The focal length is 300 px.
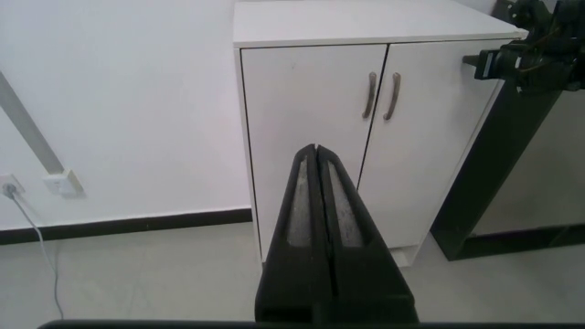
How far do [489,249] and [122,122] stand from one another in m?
1.33

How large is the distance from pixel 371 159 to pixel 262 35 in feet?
1.21

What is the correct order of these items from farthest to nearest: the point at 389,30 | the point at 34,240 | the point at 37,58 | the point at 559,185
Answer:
the point at 34,240, the point at 559,185, the point at 37,58, the point at 389,30

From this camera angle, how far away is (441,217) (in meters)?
1.10

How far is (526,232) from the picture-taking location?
1.08 metres

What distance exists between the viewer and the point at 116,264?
107.5cm

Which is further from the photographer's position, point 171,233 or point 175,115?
point 171,233

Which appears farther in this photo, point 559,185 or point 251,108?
point 559,185

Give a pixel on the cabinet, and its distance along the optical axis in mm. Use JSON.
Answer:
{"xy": [366, 23], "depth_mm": 565}

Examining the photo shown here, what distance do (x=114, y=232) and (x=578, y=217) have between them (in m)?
1.74

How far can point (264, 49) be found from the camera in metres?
0.49

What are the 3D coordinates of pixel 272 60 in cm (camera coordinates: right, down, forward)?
(-3.1, -18.3, 50.2)

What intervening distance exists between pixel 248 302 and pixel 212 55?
2.520 feet

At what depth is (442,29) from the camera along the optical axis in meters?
0.55

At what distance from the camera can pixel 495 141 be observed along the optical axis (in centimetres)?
82.3

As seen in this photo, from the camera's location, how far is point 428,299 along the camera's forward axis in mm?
1015

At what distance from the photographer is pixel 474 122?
2.205ft

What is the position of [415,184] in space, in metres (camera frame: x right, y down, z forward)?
(0.327, 0.039, 0.785)
